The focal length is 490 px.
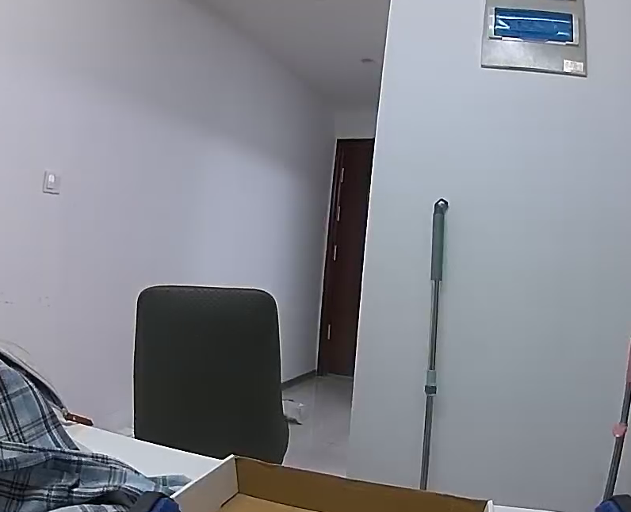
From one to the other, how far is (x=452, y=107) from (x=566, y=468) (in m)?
1.153

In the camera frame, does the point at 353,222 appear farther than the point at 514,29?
Yes

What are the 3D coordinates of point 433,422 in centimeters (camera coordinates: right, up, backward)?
(35.1, -49.6, -136.8)

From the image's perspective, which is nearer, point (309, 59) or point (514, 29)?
point (514, 29)

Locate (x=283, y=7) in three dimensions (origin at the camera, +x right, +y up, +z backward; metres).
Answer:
(-0.227, 1.462, -2.586)

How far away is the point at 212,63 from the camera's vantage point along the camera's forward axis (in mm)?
2733

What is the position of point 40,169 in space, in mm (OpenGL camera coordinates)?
(-1114, 400, -1741)

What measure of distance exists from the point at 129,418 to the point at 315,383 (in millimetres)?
2102

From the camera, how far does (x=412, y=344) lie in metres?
1.417

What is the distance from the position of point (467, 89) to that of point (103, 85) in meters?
1.565

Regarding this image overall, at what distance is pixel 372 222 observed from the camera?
1502 mm

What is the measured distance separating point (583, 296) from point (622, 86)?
673 mm

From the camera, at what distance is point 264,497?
1.349 feet

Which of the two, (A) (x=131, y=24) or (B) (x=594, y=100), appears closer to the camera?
(B) (x=594, y=100)

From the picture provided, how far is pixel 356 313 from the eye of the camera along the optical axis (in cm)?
425.4

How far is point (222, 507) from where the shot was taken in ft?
1.287

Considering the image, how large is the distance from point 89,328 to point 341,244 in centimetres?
269.8

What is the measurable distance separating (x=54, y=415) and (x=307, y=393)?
3491mm

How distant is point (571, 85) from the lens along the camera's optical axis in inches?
50.30

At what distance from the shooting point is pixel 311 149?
407.2 cm

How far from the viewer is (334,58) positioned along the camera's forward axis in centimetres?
332.1

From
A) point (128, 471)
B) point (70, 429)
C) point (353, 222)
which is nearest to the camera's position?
point (128, 471)

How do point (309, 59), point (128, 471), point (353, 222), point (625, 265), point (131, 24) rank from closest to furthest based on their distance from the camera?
1. point (128, 471)
2. point (625, 265)
3. point (131, 24)
4. point (309, 59)
5. point (353, 222)
